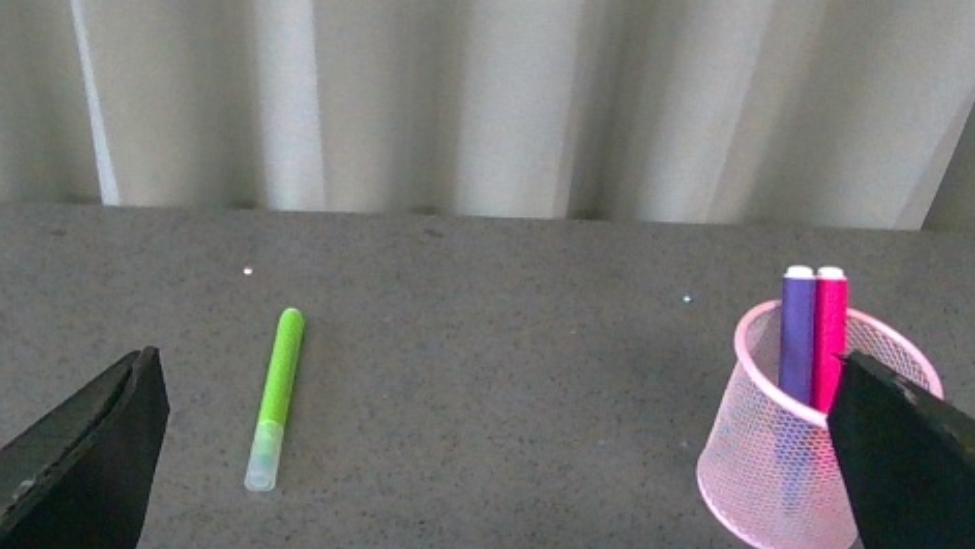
Give the vertical distance between the gripper's pointing direction and the lime green marker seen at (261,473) in the hand-mounted camera view. I need it in cm.
Answer:
Down 25.9 cm.
The lime green marker: left or right of the hand?
Answer:
Left.
To center the gripper on the pink pen, go left or right?
Answer:
Right.
Is the lime green marker still farther away than 10 cm along the line the tool tip is pointing?
Answer:
Yes.
